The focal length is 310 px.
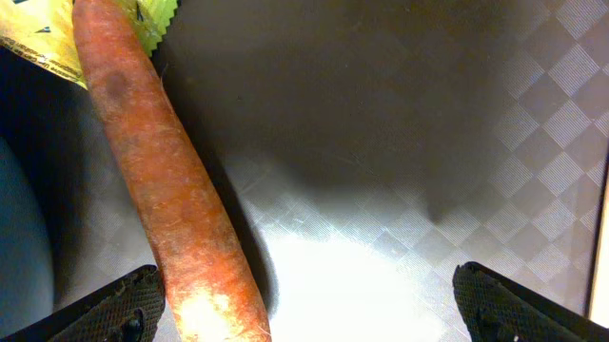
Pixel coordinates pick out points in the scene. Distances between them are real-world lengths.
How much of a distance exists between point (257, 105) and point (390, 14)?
52mm

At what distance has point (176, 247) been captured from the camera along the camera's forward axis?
9.1 centimetres

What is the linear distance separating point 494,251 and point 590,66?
0.231 ft

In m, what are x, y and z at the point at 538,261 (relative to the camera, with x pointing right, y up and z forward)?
(0.089, -0.035, 0.117)

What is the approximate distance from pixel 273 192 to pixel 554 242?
10.7 cm

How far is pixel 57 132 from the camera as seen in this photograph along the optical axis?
11.0 cm

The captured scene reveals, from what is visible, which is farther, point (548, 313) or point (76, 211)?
point (76, 211)

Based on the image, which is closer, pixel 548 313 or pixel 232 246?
pixel 548 313

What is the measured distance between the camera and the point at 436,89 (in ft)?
0.34

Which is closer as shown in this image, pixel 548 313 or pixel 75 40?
pixel 548 313

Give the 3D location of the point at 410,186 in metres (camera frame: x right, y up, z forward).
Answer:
(0.037, -0.005, 0.112)

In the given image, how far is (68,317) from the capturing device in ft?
0.21

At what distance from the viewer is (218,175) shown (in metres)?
0.11

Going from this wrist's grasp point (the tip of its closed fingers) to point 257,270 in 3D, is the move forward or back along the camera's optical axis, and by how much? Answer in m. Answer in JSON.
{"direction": "forward", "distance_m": 0.026}

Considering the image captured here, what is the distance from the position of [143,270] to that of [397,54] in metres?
0.10

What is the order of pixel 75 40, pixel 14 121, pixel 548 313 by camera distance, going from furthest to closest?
pixel 14 121 > pixel 75 40 > pixel 548 313

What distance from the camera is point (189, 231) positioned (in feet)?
0.30

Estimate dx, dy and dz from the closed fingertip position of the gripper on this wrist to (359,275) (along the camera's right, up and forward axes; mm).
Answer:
(21, -7, 25)

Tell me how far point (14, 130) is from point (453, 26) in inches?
6.15

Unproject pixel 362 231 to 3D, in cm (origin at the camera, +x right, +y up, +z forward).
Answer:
(2.1, -2.2, 11.6)

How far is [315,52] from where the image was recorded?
10.2 cm

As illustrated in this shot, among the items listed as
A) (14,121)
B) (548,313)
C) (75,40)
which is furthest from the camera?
(14,121)

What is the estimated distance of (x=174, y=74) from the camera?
0.342 ft

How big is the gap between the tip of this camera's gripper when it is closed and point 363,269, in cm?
3.4

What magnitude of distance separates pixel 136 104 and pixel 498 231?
13.0 centimetres

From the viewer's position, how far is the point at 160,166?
8.8 cm

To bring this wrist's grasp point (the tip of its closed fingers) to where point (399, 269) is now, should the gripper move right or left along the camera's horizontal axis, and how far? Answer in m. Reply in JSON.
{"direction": "right", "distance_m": 0.037}
